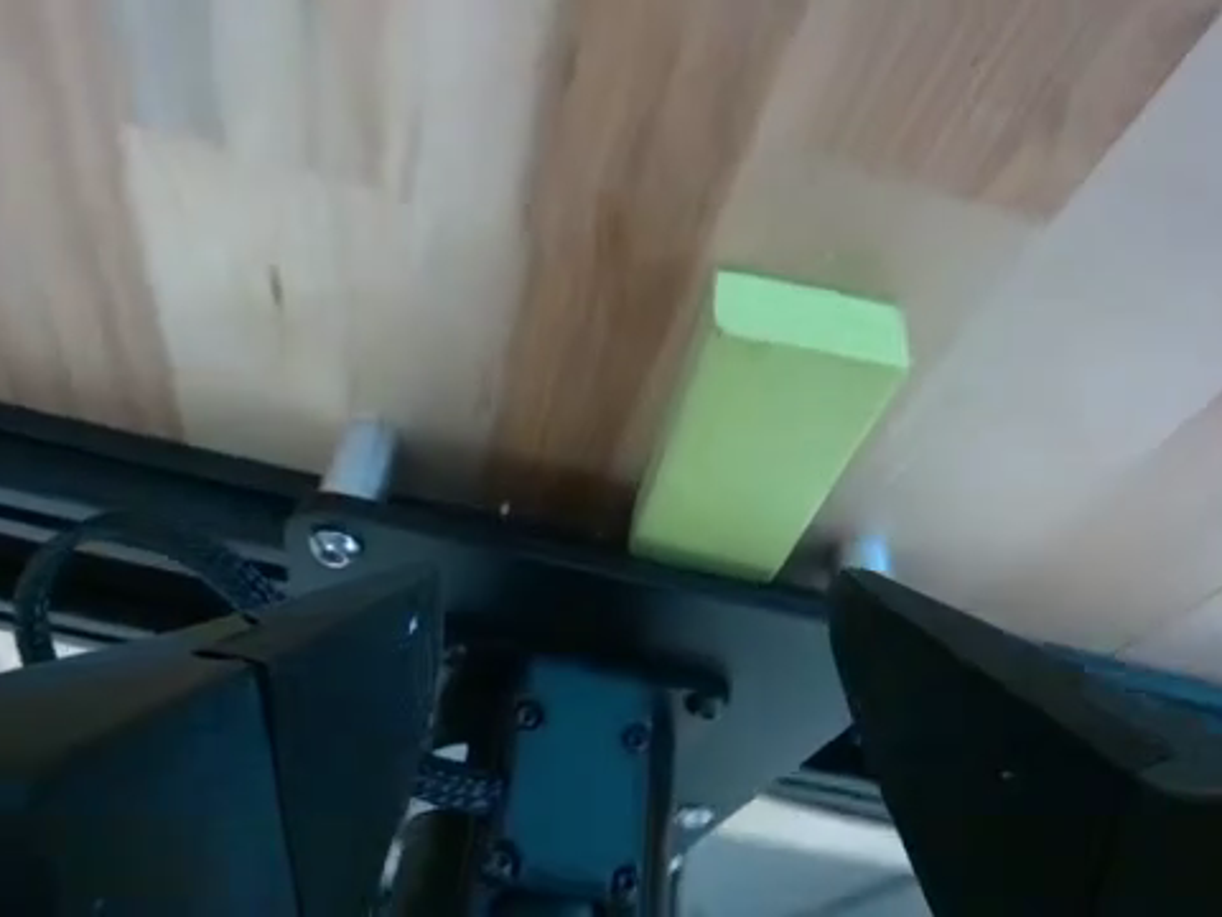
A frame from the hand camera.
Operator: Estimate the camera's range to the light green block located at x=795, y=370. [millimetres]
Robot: 131
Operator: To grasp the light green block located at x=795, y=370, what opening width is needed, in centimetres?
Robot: 3.1
